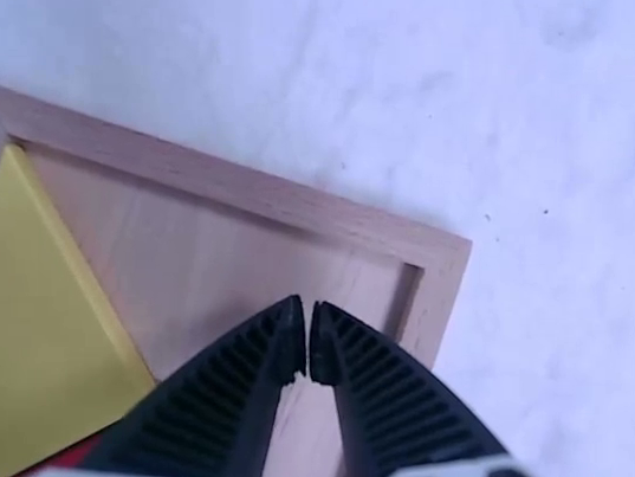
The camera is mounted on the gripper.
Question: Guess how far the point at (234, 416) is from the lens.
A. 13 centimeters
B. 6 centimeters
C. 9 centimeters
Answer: C

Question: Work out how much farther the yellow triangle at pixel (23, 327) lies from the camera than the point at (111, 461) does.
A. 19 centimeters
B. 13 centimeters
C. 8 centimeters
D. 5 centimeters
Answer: D

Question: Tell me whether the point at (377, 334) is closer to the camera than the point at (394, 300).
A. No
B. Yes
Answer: B

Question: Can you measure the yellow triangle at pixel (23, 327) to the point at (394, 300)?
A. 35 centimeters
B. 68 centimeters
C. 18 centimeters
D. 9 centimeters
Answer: D

